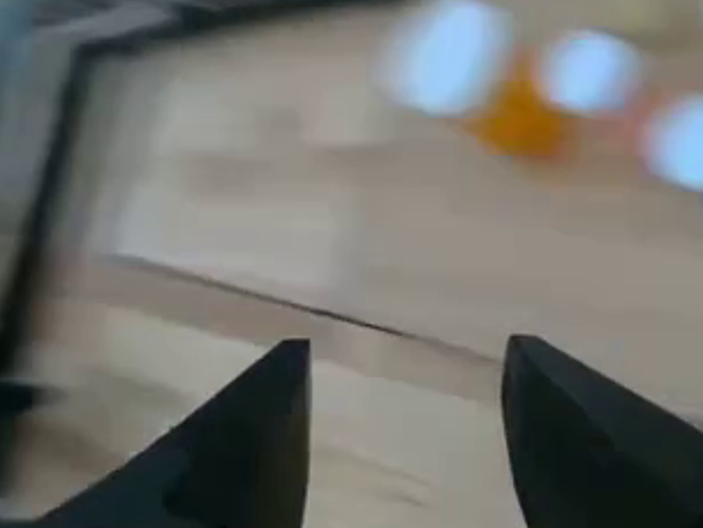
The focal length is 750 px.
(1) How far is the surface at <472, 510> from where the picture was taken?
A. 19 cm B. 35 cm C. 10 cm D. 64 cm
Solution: B.
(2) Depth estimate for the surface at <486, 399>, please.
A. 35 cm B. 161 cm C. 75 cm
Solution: A.
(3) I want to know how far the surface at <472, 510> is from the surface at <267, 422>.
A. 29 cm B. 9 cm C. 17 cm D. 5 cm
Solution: A.
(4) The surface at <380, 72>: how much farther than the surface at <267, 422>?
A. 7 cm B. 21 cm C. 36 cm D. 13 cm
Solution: C.
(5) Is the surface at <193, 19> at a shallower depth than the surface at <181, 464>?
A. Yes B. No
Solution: B.
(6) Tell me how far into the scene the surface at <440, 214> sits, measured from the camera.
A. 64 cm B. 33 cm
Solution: B.
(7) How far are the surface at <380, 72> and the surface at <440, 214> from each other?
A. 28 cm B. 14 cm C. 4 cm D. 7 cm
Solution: B.
